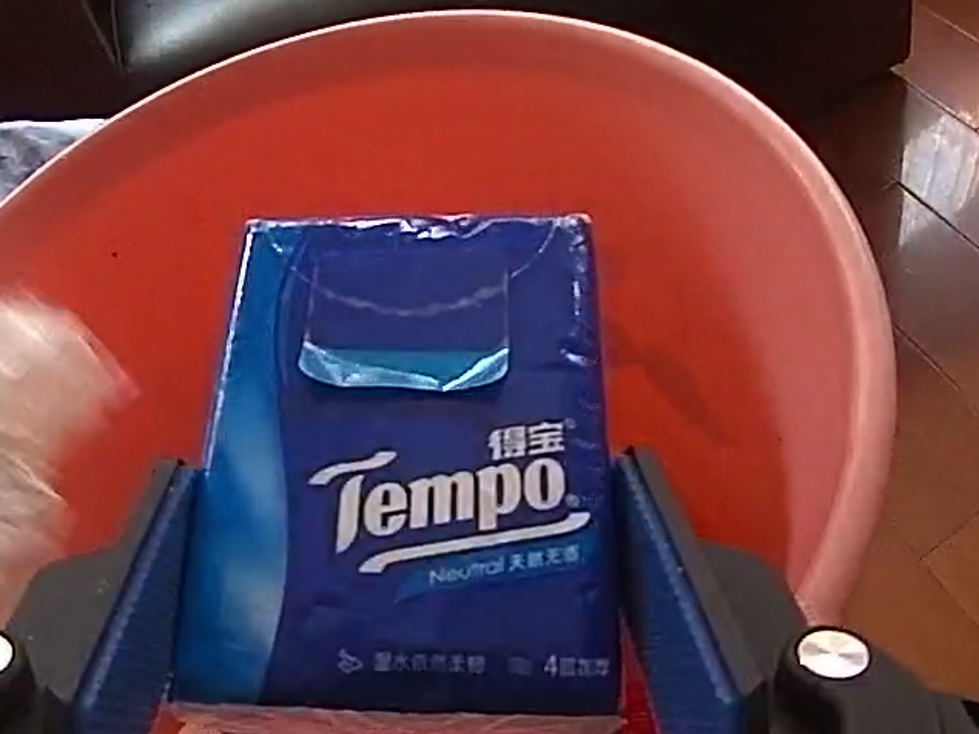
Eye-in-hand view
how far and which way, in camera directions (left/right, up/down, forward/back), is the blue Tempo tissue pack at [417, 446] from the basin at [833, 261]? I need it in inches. left: 2.9; down: 0.8; back: 1.5
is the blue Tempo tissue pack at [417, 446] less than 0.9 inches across no
